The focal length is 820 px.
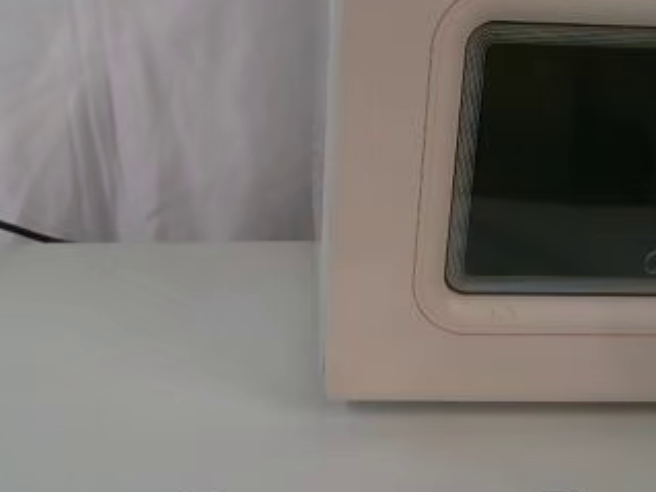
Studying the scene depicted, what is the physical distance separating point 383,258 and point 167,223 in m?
0.35

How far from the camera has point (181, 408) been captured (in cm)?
41.3

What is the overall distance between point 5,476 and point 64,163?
350mm

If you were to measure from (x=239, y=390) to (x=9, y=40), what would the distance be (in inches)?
14.12

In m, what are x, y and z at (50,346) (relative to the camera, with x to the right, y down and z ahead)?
(-0.159, 0.058, 0.467)

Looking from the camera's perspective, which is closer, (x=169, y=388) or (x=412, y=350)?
(x=412, y=350)

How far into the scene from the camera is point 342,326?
1.261 feet

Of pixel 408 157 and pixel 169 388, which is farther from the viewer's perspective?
pixel 169 388

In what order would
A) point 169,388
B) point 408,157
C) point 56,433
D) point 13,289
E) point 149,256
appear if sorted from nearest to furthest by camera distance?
1. point 408,157
2. point 56,433
3. point 169,388
4. point 13,289
5. point 149,256

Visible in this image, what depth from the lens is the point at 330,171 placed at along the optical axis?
0.36 m

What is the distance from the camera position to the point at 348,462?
37.3 centimetres

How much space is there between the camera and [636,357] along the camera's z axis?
0.40m

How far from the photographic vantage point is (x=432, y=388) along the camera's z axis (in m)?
0.40

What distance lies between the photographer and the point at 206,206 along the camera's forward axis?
68.1 cm

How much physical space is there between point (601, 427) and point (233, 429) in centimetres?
18.2

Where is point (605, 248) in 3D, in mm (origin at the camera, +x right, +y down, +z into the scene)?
(130, 1, 380)

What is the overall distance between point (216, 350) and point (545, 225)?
202mm

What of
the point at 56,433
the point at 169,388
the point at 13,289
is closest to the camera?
the point at 56,433

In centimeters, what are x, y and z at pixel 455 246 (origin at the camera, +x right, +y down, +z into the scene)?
(5.8, 0.0, 37.4)

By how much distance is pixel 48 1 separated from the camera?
0.61 meters

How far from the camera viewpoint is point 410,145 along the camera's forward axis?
1.151ft

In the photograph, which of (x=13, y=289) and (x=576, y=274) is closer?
(x=576, y=274)

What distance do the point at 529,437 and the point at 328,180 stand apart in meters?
0.16
